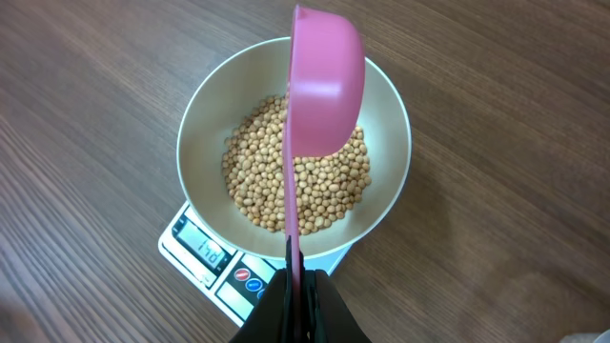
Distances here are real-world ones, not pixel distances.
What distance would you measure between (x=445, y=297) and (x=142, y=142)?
35.1 centimetres

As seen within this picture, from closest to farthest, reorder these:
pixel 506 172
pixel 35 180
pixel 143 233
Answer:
pixel 506 172, pixel 143 233, pixel 35 180

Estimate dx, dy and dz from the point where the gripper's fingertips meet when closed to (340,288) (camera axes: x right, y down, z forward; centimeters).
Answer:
(3.6, 7.4, 19.1)

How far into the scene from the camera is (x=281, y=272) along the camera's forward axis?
0.088m

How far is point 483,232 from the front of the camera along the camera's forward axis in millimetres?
284

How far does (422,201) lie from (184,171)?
21.7cm

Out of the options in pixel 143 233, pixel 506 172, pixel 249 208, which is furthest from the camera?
pixel 143 233

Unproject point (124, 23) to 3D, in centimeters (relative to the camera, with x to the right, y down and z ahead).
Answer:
(-23.2, -19.3, 40.0)

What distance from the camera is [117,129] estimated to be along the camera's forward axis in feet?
1.177

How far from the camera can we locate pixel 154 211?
1.073ft

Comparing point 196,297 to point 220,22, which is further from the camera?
point 220,22

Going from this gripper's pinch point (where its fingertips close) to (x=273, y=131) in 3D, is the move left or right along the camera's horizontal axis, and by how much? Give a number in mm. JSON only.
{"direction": "left", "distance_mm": 25}

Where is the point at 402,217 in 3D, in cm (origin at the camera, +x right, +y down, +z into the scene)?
(9.7, 4.5, 29.6)

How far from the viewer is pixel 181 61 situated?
1.223ft

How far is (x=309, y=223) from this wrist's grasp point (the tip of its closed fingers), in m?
0.158

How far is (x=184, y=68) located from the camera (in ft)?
1.213

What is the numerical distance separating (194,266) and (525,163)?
1.089 ft

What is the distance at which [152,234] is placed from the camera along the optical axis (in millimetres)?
321

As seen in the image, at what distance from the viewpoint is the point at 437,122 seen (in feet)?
1.037

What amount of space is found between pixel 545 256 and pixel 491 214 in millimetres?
56

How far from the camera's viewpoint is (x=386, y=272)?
28.5cm

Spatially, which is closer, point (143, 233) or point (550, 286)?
point (550, 286)

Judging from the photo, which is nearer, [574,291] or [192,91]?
[574,291]

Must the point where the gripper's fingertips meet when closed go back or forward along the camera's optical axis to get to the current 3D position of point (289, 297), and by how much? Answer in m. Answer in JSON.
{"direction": "back", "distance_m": 0.020}

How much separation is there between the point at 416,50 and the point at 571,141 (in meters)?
0.175

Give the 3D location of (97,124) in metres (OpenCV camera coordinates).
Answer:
(-0.242, -0.056, 0.364)

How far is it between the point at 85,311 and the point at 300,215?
0.811ft
